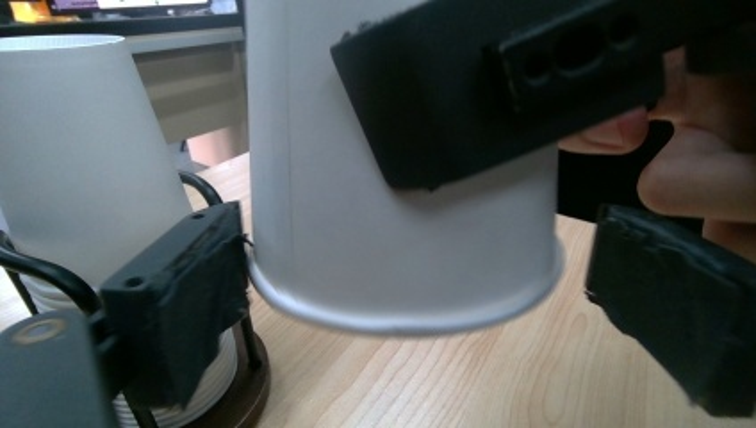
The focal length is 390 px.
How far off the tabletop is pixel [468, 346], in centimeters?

0.0

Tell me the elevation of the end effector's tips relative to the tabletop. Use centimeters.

14.9

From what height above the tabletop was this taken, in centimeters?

21.2

